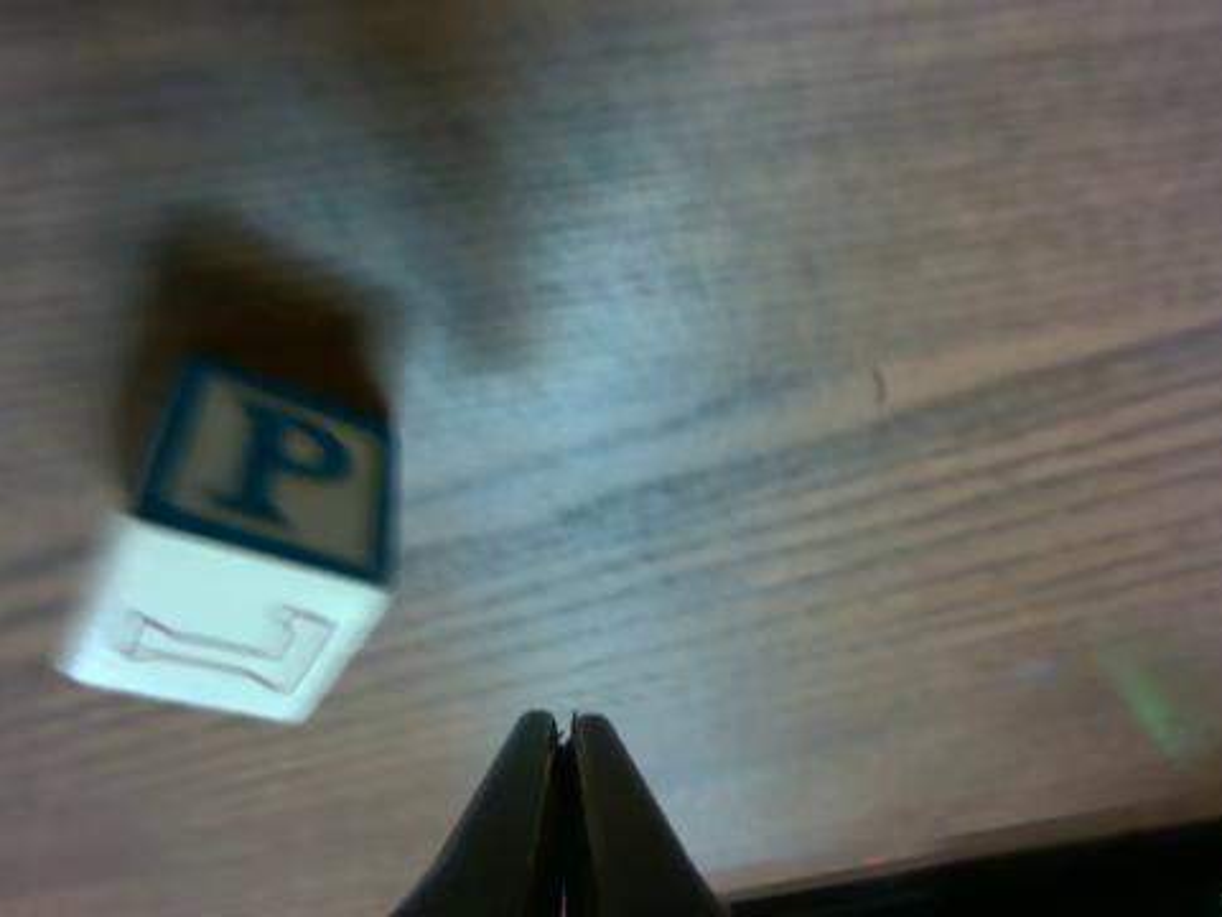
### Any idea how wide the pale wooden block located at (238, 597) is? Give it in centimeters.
About 2.9 cm

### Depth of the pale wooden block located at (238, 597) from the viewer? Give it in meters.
About 0.090 m

